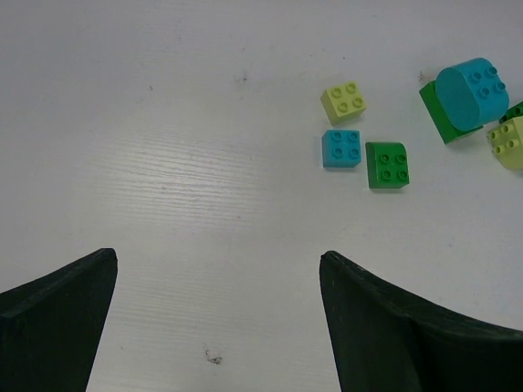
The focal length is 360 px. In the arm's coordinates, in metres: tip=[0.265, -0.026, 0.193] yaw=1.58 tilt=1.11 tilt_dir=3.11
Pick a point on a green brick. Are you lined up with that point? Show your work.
Green brick: at (517, 111)
Spot straight below the gripper: (207, 279)
Gap right in the picture ≈ 0.303 m
Gap up in the picture ≈ 0.164 m
Picture right, in the arm's axes = (cos(yaw), sin(yaw)) = (cos(1.58), sin(1.58)) = (-0.009, 1.000)
Picture up, in the arm's axes = (-sin(yaw), cos(yaw)) = (-1.000, -0.009)
Move = gap right × picture right + gap up × picture up = 0.303 × (-0.009, 1.000) + 0.164 × (-1.000, -0.009) = (-0.167, 0.302) m
New position = tip + move = (0.265, -0.026) + (-0.167, 0.302) = (0.098, 0.276) m
Distance to move = √((-0.167)² + 0.302²) = 0.345 m
Lined up (within 0.02 m)? 0.345 ≥ 0.02, so no
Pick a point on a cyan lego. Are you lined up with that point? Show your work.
Cyan lego: at (472, 93)
Spot straight below the gripper: (207, 279)
Gap right in the picture ≈ 0.228 m
Gap up in the picture ≈ 0.160 m
Picture right, in the arm's axes = (cos(yaw), sin(yaw)) = (cos(1.58), sin(1.58)) = (-0.009, 1.000)
Picture up, in the arm's axes = (-sin(yaw), cos(yaw)) = (-1.000, -0.009)
Move = gap right × picture right + gap up × picture up = 0.228 × (-0.009, 1.000) + 0.160 × (-1.000, -0.009) = (-0.162, 0.227) m
New position = tip + move = (0.265, -0.026) + (-0.162, 0.227) = (0.103, 0.201) m
Distance to move = √((-0.162)² + 0.227²) = 0.279 m
Lined up (within 0.02 m)? 0.279 ≥ 0.02, so no
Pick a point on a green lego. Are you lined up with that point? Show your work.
Green lego: at (384, 157)
Spot straight below the gripper: (207, 279)
Gap right in the picture ≈ 0.165 m
Gap up in the picture ≈ 0.113 m
Picture right, in the arm's axes = (cos(yaw), sin(yaw)) = (cos(1.58), sin(1.58)) = (-0.009, 1.000)
Picture up, in the arm's axes = (-sin(yaw), cos(yaw)) = (-1.000, -0.009)
Move = gap right × picture right + gap up × picture up = 0.165 × (-0.009, 1.000) + 0.113 × (-1.000, -0.009) = (-0.114, 0.164) m
New position = tip + move = (0.265, -0.026) + (-0.114, 0.164) = (0.151, 0.138) m
Distance to move = √((-0.114)² + 0.164²) = 0.200 m
Lined up (within 0.02 m)? 0.200 ≥ 0.02, so no
